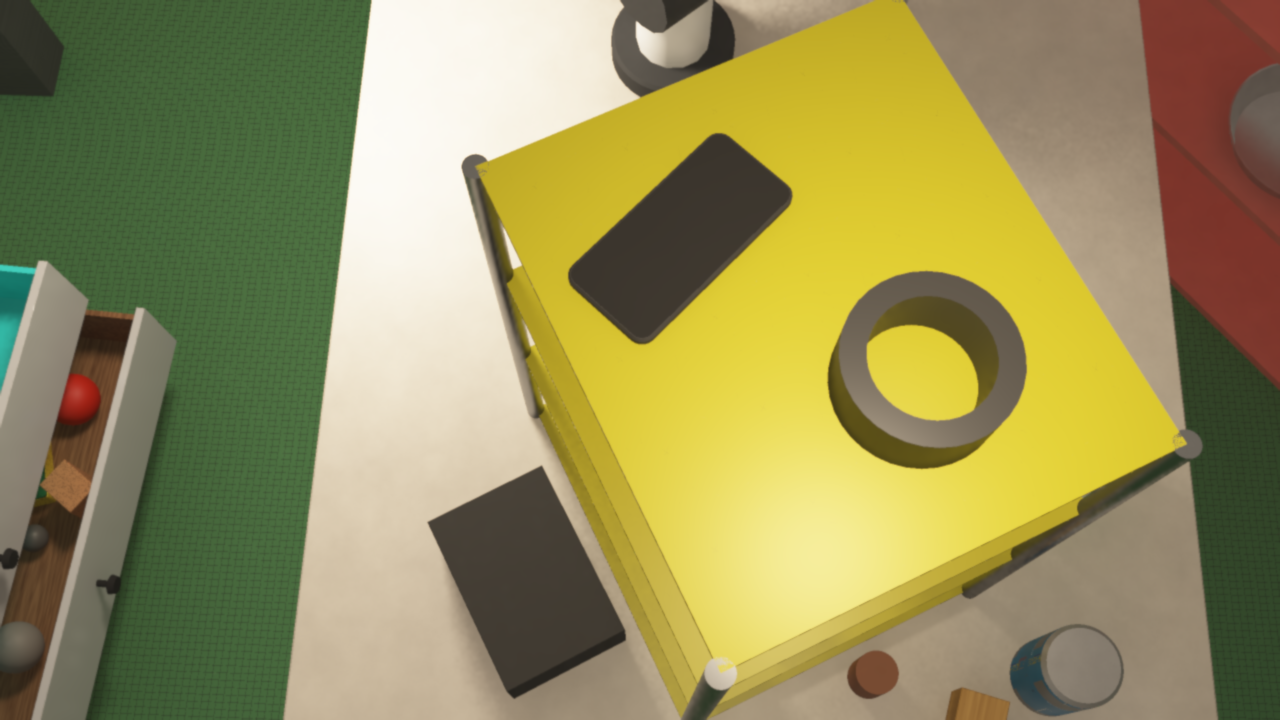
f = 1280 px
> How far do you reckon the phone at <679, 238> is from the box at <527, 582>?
50 cm
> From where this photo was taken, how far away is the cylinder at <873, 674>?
120 cm
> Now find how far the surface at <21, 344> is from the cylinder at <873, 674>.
116 cm
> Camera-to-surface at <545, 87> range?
147 cm
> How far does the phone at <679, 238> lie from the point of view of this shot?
81 cm
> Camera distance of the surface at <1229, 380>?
211 cm
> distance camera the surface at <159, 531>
202 cm
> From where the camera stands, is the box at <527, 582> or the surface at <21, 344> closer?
the box at <527, 582>
